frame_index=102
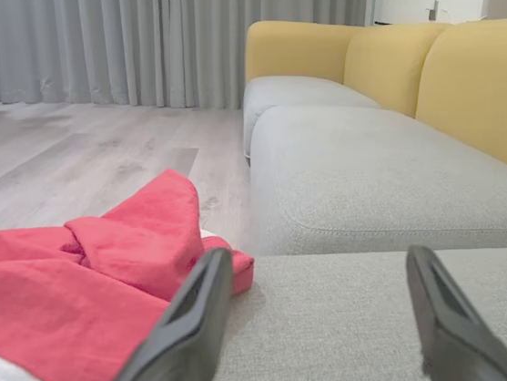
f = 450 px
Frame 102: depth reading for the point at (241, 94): 3.7 meters
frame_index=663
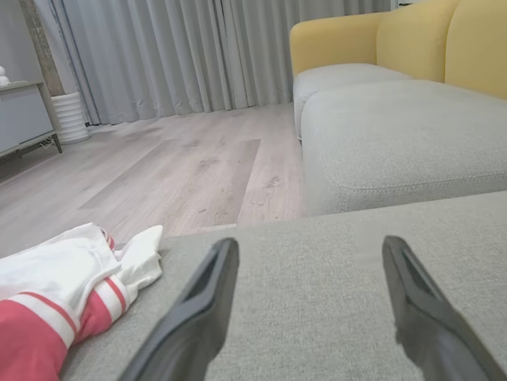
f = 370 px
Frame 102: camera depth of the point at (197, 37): 3.6 meters
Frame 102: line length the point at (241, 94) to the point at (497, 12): 2.3 meters
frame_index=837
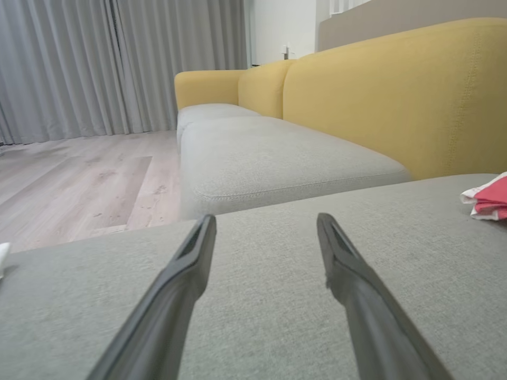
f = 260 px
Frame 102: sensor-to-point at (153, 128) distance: 2.9 meters
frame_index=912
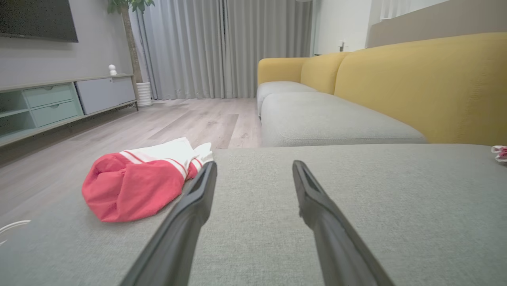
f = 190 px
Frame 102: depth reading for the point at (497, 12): 1.7 meters
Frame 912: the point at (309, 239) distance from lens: 0.2 meters
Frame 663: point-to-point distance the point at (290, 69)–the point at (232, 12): 0.7 meters
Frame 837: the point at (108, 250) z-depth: 0.3 meters
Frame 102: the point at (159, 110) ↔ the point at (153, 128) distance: 0.7 meters
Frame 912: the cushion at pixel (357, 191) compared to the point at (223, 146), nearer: the cushion at pixel (357, 191)
